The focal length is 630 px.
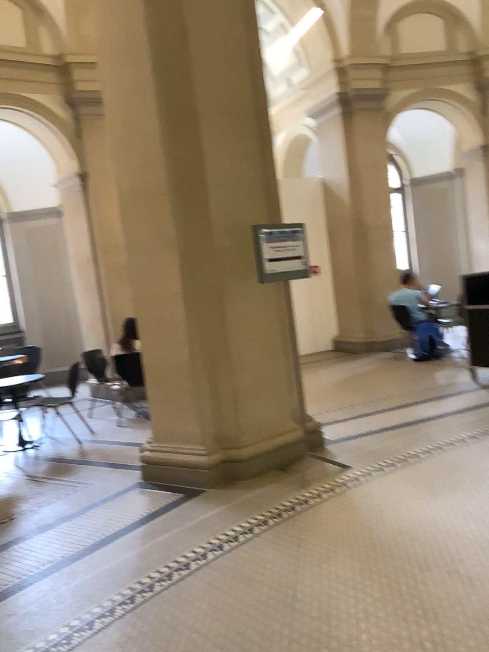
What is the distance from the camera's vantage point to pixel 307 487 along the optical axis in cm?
428

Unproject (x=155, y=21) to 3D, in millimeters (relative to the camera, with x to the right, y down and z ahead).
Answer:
(-629, -2163, 4543)

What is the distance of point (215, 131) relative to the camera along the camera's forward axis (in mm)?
4634

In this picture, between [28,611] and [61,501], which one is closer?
[28,611]

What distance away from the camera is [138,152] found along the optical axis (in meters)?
4.62

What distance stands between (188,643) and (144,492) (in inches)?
81.1

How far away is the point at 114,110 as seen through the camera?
15.5 ft

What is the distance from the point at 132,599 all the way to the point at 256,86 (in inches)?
145

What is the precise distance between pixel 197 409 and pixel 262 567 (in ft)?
5.50

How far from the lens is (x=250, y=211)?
4757 millimetres

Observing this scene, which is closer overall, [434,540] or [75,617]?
[75,617]

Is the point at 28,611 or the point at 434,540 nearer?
the point at 28,611

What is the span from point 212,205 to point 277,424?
174 centimetres

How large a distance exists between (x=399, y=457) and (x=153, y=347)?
78.5 inches

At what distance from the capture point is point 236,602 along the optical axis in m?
2.85

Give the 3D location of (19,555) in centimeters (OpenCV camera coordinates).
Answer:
(-133, 135, 372)

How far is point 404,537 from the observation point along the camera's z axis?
3304 mm

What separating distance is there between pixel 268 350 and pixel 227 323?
1.44ft

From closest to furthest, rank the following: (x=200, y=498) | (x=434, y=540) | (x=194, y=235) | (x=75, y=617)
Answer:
(x=75, y=617) → (x=434, y=540) → (x=200, y=498) → (x=194, y=235)

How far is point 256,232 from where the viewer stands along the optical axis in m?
4.38

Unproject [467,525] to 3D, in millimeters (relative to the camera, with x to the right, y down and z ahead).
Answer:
(1189, 1065, 3361)

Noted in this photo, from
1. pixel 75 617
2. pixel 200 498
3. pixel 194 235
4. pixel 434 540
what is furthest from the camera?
pixel 194 235

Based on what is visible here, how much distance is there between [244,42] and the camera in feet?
15.7
